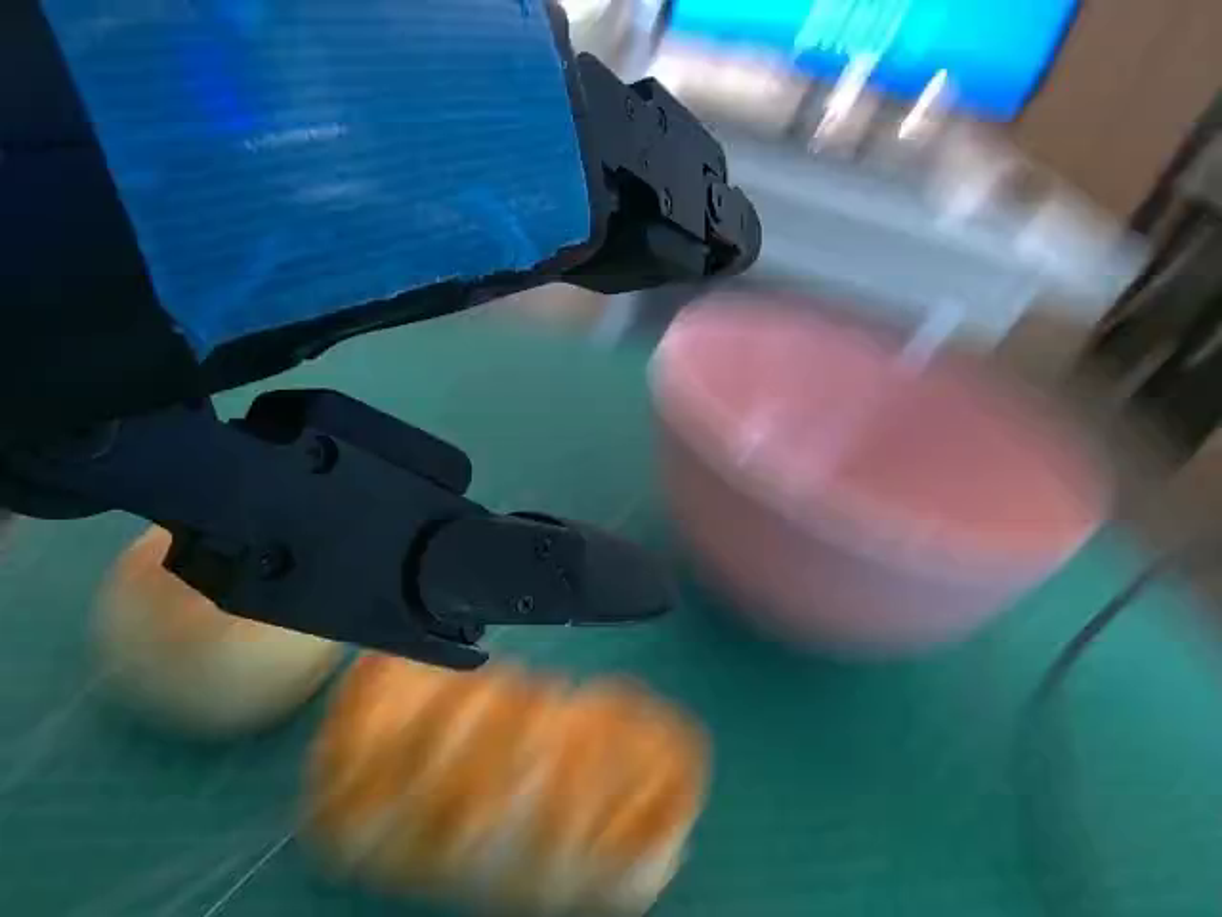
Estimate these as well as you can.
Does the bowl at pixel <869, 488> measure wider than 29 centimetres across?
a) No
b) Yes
a
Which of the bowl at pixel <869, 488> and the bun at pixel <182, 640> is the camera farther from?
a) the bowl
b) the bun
a
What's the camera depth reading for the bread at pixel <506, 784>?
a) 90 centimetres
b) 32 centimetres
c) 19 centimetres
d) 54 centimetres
c
